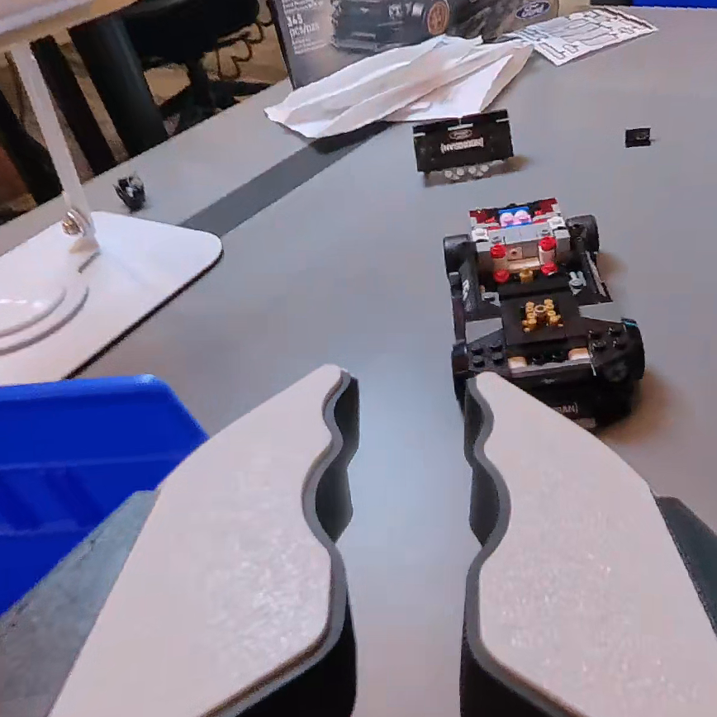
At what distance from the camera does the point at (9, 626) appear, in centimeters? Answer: 7.4 cm
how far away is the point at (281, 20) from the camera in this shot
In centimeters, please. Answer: 61.7 cm
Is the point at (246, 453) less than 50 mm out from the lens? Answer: no
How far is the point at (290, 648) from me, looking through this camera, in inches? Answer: 2.7 in
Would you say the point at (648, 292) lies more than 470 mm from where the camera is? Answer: no
